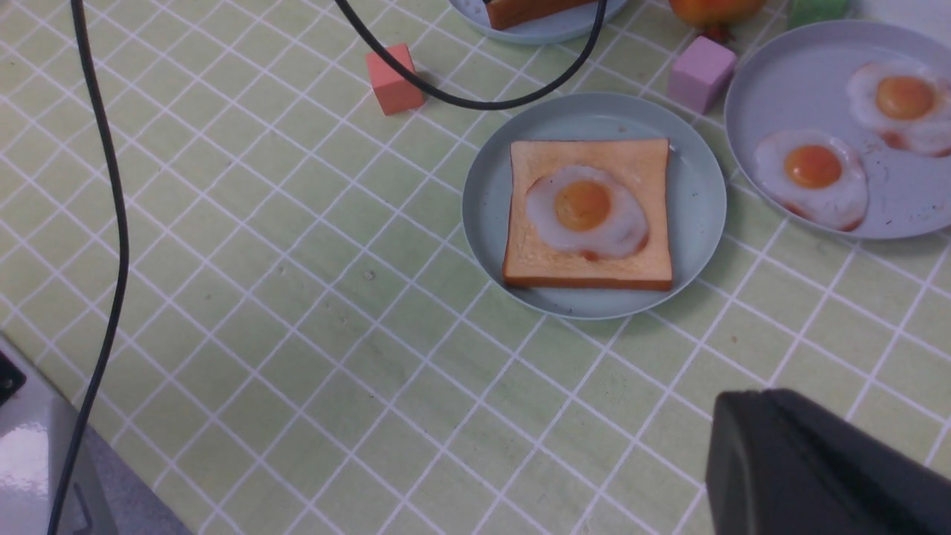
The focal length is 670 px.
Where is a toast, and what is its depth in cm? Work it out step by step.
Location: (539, 266)
Endpoints: (510, 214), (666, 214)
Size in pixels = 666 − 510 = 156 px
Physical size ≈ 11.1 cm
Depth = focal length × physical size / size in pixels = 670 × 11.1 / 156 = 47.7 cm
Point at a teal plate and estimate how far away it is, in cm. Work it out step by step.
Location: (585, 116)
Endpoints: (462, 206), (726, 206)
Size in pixels = 726 − 462 = 264 px
Physical size ≈ 19.0 cm
Depth = focal length × physical size / size in pixels = 670 × 19.0 / 264 = 48.2 cm
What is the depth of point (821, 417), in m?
0.10
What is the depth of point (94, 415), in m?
0.50
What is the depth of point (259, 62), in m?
0.62
